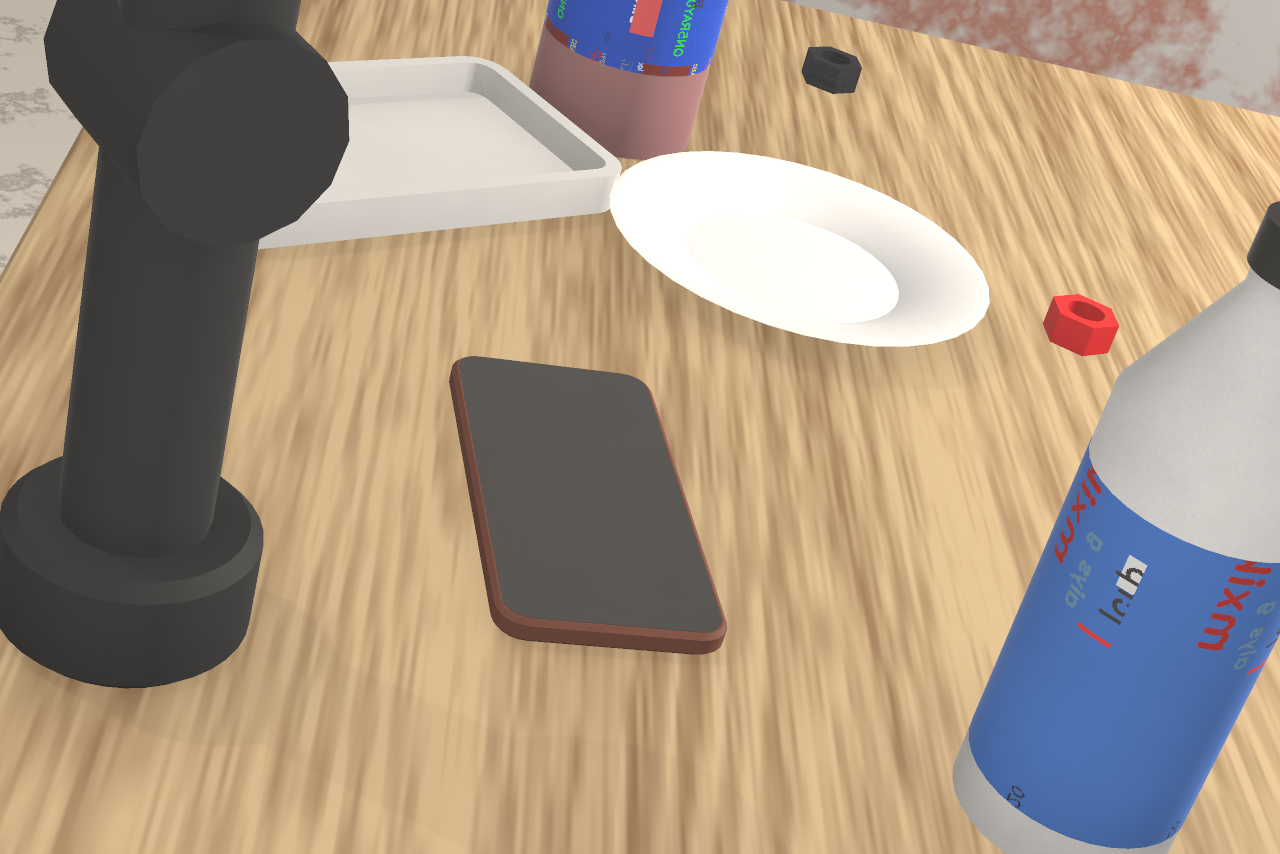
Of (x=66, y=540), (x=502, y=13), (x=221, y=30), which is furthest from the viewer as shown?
(x=502, y=13)

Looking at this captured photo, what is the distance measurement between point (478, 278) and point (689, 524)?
16.8cm

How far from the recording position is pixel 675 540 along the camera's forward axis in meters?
0.642

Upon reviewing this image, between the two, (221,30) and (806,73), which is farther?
(806,73)

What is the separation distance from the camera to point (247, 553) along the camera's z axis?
0.542 metres

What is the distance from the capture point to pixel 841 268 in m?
0.848

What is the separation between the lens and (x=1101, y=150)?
3.453 ft

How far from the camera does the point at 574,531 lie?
633 millimetres

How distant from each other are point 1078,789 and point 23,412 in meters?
0.332

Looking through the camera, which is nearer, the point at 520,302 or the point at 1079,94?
the point at 520,302

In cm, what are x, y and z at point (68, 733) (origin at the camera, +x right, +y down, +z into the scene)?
(-14.4, 7.7, 51.7)

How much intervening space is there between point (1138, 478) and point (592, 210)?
0.376 m

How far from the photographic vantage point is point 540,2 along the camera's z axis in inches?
40.78

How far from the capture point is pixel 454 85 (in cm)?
90.5

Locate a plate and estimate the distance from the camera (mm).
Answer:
(799, 248), 855 mm

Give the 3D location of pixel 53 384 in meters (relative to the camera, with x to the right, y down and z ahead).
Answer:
(-0.184, -0.013, 0.646)

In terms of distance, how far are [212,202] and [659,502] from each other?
230 mm

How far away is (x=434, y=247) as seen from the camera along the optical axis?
0.786 meters
